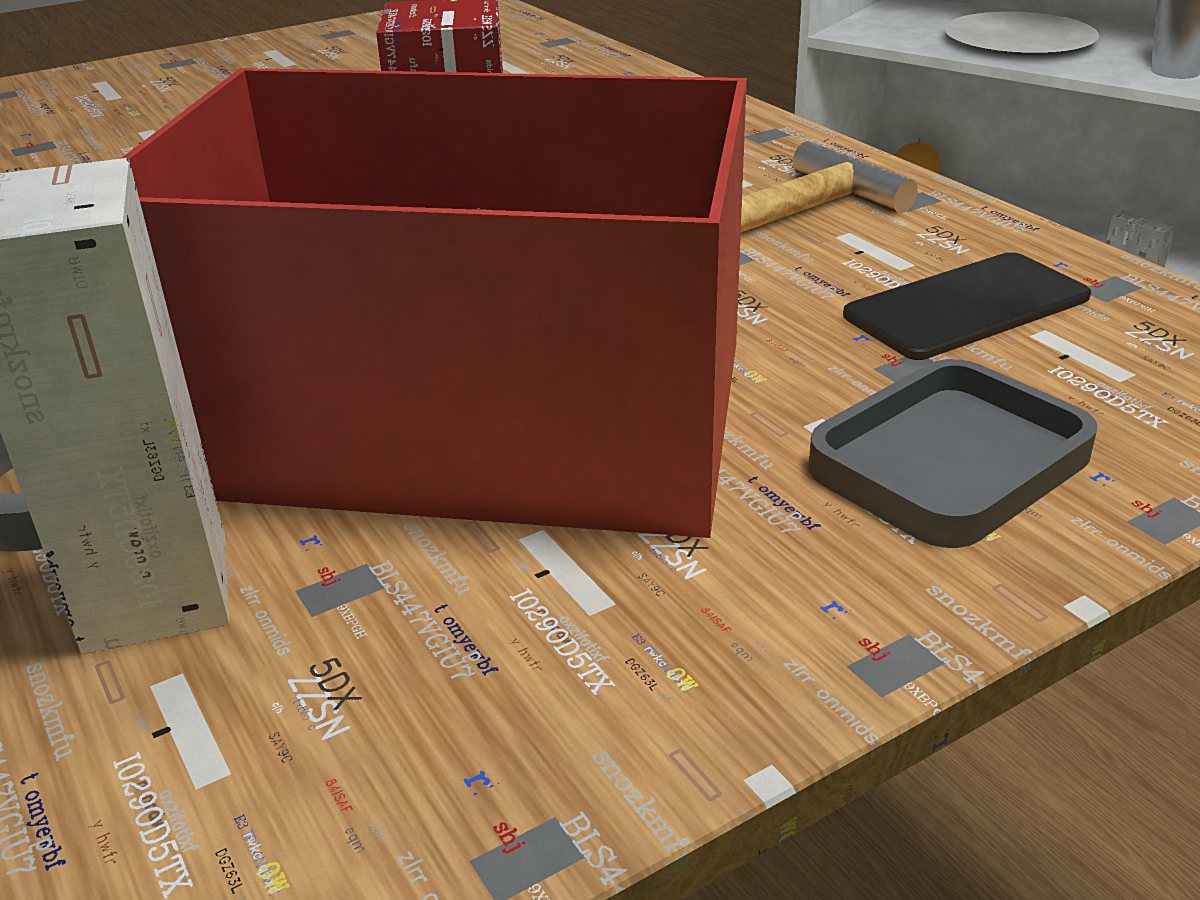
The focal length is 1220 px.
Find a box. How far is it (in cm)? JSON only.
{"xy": [103, 411], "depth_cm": 49.3}
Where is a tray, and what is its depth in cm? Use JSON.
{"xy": [951, 451], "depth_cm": 66.4}
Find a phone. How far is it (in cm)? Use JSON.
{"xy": [965, 305], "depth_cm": 79.2}
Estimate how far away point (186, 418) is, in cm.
54.7
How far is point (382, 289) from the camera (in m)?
0.561
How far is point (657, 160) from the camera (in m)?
0.710
